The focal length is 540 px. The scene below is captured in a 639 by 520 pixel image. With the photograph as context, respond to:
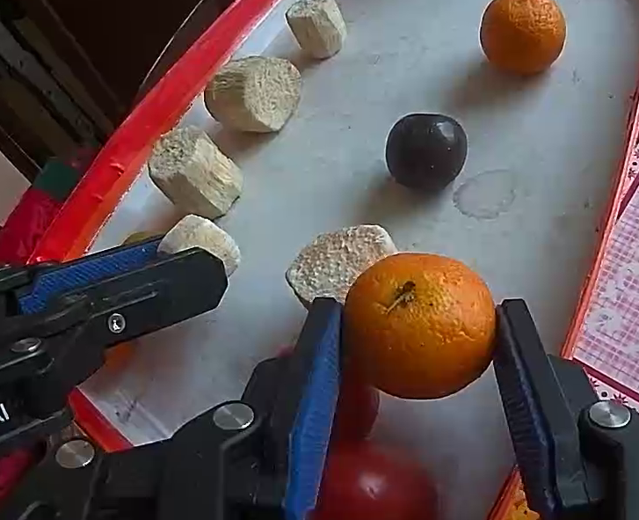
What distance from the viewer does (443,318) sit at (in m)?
0.107

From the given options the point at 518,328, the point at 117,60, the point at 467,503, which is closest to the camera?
the point at 518,328

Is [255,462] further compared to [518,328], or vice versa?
[518,328]

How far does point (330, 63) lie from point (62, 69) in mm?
1083

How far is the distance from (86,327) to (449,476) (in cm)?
9.8

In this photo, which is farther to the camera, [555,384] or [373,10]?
[373,10]

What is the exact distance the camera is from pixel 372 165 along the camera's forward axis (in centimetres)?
20.1

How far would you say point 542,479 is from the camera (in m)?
0.072

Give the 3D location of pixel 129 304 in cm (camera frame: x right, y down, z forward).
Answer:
(-5.0, 1.3, 13.7)

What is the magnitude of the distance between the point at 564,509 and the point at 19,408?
0.328 feet

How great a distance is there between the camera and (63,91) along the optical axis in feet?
3.659

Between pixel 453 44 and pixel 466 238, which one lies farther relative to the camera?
pixel 453 44

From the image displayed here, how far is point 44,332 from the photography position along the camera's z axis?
11.6 cm

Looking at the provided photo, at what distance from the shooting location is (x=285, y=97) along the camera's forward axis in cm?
23.1

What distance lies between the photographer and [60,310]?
0.123 metres

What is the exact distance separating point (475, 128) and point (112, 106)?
1181 millimetres

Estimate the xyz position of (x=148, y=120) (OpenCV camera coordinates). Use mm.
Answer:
(-83, -63, 243)

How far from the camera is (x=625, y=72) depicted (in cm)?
17.3

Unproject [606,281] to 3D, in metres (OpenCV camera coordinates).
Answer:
(0.083, 0.008, 0.143)

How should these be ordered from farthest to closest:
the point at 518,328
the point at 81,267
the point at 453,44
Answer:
the point at 453,44 > the point at 81,267 > the point at 518,328

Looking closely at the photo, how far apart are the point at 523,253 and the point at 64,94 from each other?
1.224m

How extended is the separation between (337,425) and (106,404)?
0.353 feet

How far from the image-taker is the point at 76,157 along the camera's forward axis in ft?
2.299
